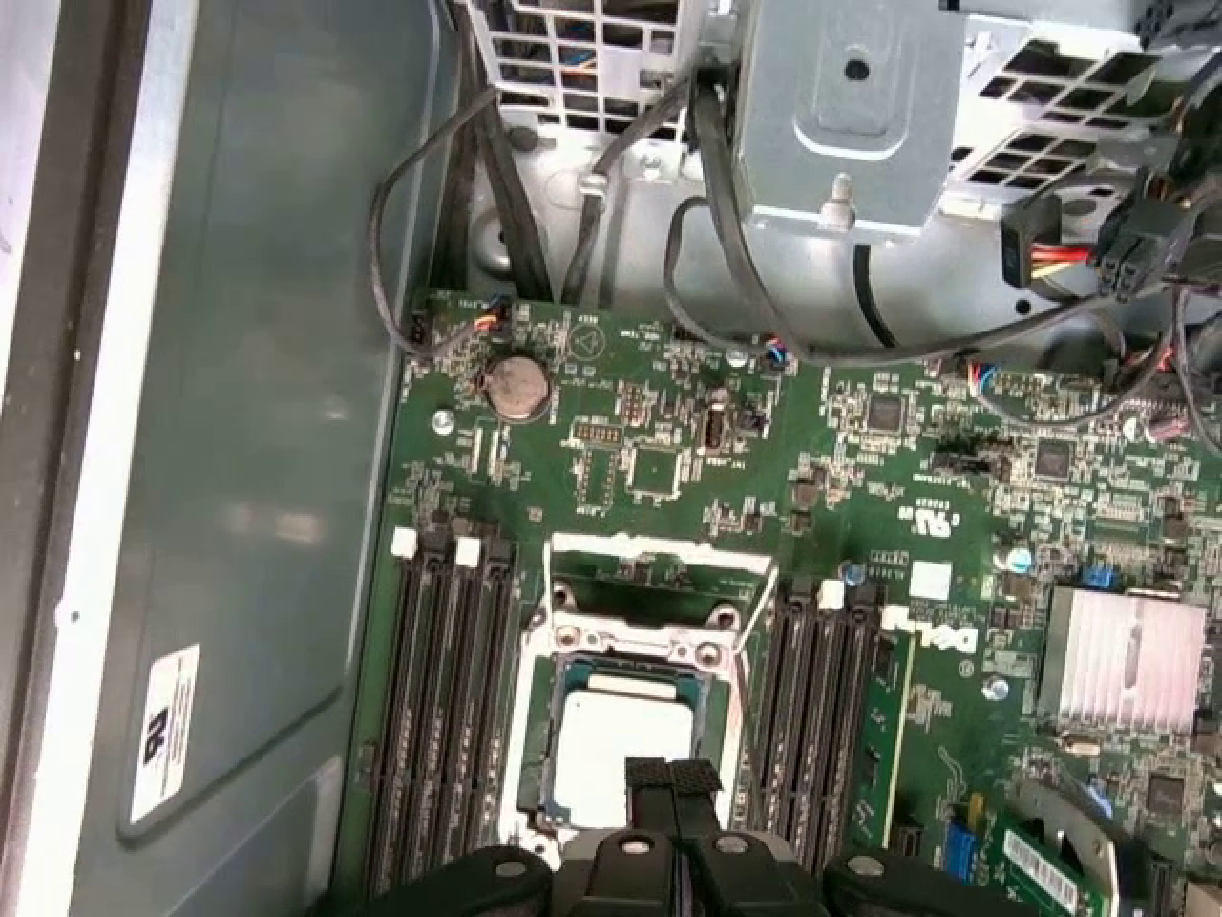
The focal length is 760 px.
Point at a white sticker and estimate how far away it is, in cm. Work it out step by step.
Position in the image: (172, 677)
Edges: (155, 808), (175, 654)
Size in pixels = √((175 − 155)² + (808 − 654)²) = 155 px
True size ≈ 3.0 cm
Depth = focal length × true size ÷ size in pixels = 760 × 3.0 ÷ 155 = 14.7 cm
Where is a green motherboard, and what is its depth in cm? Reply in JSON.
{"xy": [638, 476], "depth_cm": 25.3}
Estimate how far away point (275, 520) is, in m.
0.181
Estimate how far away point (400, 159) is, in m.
0.232
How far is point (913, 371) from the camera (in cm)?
25.3
